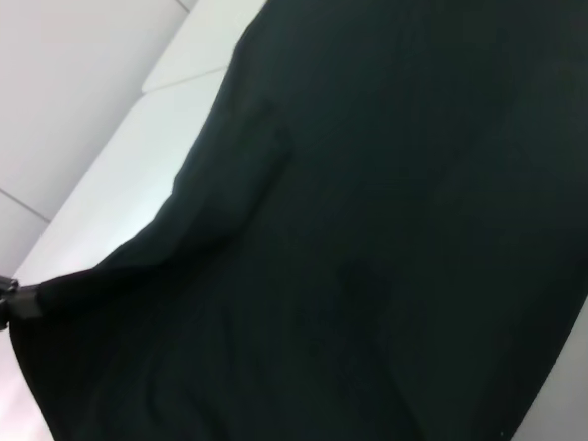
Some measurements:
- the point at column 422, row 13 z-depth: 47.2 centimetres
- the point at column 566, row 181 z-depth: 29.7 centimetres
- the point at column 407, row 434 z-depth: 27.3 centimetres
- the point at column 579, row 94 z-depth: 32.2 centimetres
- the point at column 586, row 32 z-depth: 34.6 centimetres
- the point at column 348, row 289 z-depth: 35.0 centimetres
